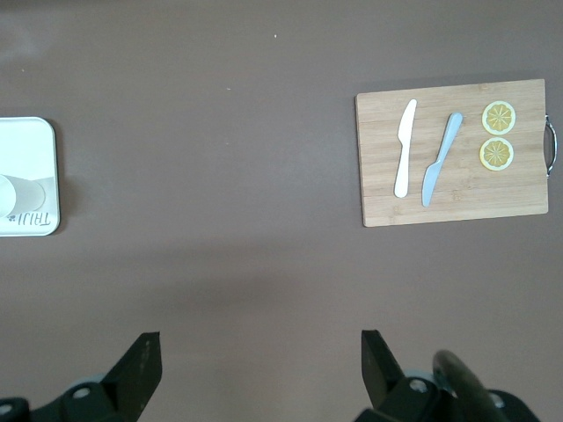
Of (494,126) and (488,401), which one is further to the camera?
(494,126)

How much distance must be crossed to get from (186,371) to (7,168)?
511 mm

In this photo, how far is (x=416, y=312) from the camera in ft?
2.101

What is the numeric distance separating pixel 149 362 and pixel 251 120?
0.538 m

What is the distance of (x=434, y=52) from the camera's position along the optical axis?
610 mm

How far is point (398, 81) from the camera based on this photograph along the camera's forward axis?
0.614 metres

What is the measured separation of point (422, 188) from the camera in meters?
0.613

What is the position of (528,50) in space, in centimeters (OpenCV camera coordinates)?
(44.0, -29.1, 60.6)

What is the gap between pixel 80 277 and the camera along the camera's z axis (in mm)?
648

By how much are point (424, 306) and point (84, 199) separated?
2.205 feet

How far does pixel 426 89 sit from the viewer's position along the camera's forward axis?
1.977ft

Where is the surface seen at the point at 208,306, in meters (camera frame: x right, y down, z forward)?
(-0.143, 0.179, 0.647)

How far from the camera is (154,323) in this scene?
0.651m

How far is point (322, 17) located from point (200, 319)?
1.982ft

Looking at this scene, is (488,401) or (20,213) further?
(20,213)

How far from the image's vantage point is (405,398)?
9.8 cm

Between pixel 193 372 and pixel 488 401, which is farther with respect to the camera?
pixel 193 372

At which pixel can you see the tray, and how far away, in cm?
(31, 146), 62.8 cm
